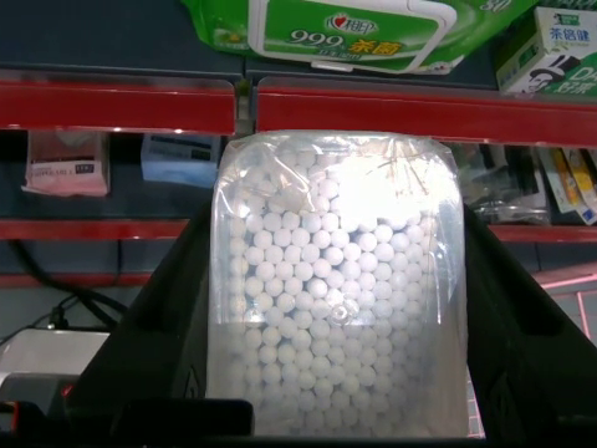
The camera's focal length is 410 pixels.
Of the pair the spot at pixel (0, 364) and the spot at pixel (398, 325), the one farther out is the spot at pixel (0, 364).
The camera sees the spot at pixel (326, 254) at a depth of 10.5 centimeters.
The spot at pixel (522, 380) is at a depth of 7.6 centimeters.
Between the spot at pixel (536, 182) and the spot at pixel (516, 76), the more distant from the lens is the spot at pixel (536, 182).
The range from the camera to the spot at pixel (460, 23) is 22.7 centimeters.
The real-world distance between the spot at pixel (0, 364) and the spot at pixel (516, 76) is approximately 111.3 centimeters.
